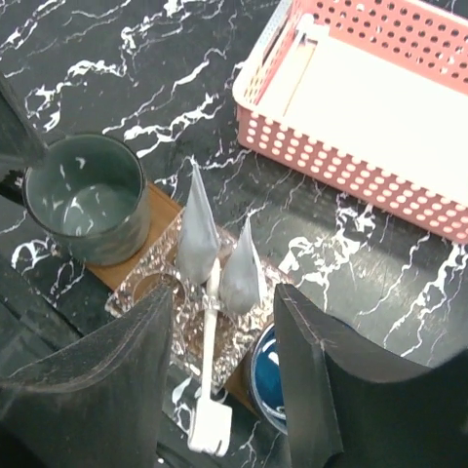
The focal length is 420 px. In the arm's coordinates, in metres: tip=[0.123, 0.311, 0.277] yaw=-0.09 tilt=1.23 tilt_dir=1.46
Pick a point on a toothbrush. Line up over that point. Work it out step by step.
Toothbrush: at (210, 356)
Where the gripper would land: (204, 340)
Gap right in the image ≈ 0.004 m
Gap up in the image ≈ -0.012 m
Image right, in the arm's axes = (cos(yaw), sin(yaw)) = (cos(-0.09), sin(-0.09)) = (0.996, -0.090)
Image up, in the arm's axes = (-sin(yaw), cos(yaw)) = (0.090, 0.996)
Move = gap right · image right + gap up · image up = 0.004 · (0.996, -0.090) + (-0.012) · (0.090, 0.996) = (0.003, -0.012) m
New position = tip + move = (0.123, 0.311) + (0.003, -0.012) = (0.126, 0.299) m
Distance to move = √(0.003² + (-0.012)²) = 0.012 m
Lined up before the move (within 0.02 m)? 0.012 < 0.02, so yes
